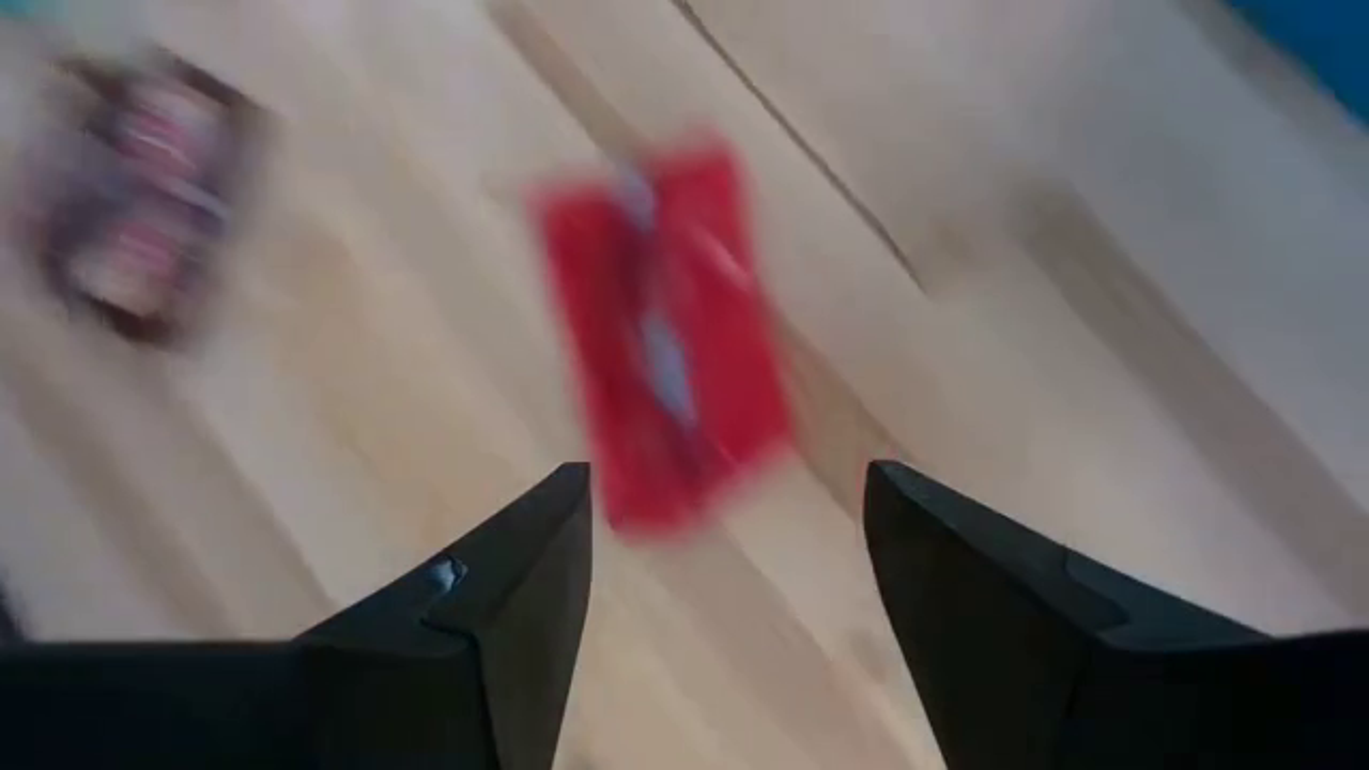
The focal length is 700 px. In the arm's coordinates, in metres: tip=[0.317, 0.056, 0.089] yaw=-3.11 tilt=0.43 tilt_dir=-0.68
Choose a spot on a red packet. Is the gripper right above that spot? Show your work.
Red packet: at (666, 358)
Spot straight below the gripper: (827, 420)
Error right in the picture: about -0.046 m
Error up in the picture: about 0.017 m
Picture right, in the arm's axes = (cos(yaw), sin(yaw)) = (cos(-3.11), sin(-3.11)) = (-1.000, -0.032)
Picture up, in the arm's axes = (-sin(yaw), cos(yaw)) = (0.032, -1.000)
Move = error right * picture right + error up * picture up = -0.046 * (-1.000, -0.032) + 0.017 * (0.032, -1.000) = (0.047, -0.016) m
New position = tip + move = (0.317, 0.056) + (0.047, -0.016) = (0.364, 0.040) m
Length of the move = sqrt(0.047^2 + (-0.016)^2) = 0.050 m
Lined up (within 0.02 m)? 0.050 >= 0.02, so no
